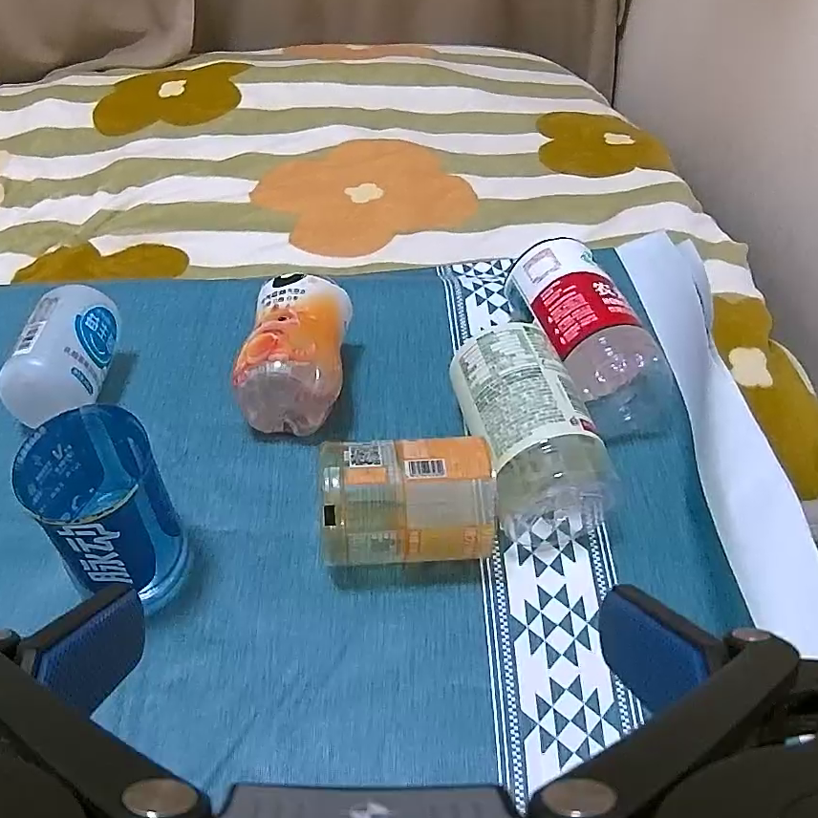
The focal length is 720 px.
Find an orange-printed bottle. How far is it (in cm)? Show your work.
Location: (411, 501)
Opposite edges: (322, 504), (494, 497)
Size in the image = √((494 − 322)² + (504 − 497)²) = 172 px
Physical size ≈ 7.5 cm
Distance from the camera = focal length × physical size / size in the image = 720 × 7.5 / 172 = 31.4 cm
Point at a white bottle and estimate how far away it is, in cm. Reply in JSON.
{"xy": [55, 367], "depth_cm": 36.1}
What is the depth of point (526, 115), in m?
1.05
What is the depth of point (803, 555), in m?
0.28
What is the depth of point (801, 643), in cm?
25.7
